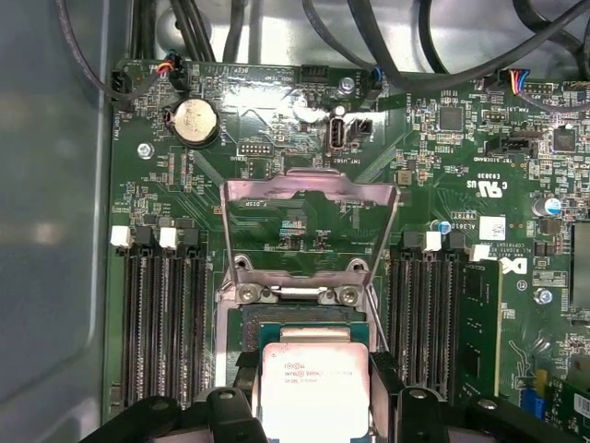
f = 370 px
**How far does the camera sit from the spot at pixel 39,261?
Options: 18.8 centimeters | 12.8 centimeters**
12.8 centimeters

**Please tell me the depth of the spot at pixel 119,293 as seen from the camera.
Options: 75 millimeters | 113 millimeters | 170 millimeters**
170 millimeters

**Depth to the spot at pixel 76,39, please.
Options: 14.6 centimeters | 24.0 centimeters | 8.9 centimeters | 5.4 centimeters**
14.6 centimeters

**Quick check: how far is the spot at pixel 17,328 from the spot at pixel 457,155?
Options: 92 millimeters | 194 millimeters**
194 millimeters

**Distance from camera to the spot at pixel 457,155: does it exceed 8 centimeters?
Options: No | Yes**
Yes

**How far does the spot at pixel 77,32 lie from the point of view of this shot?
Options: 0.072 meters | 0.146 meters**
0.146 meters

